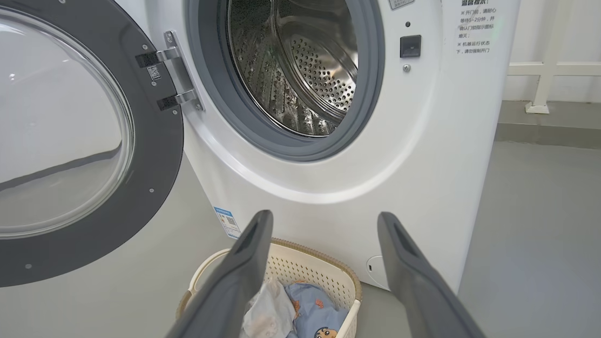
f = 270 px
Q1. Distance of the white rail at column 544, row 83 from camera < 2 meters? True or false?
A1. true

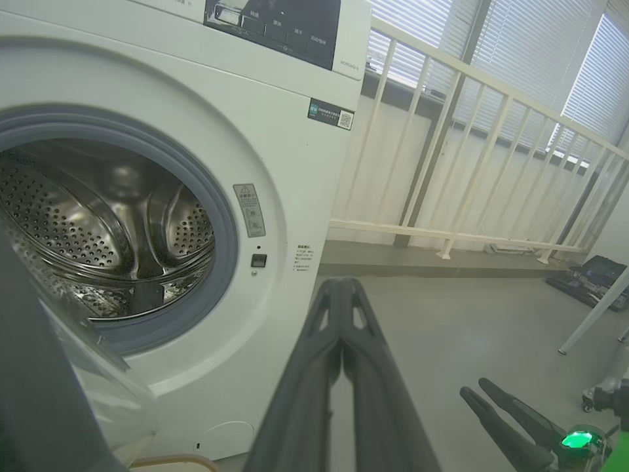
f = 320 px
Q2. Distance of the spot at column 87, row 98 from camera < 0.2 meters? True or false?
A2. false

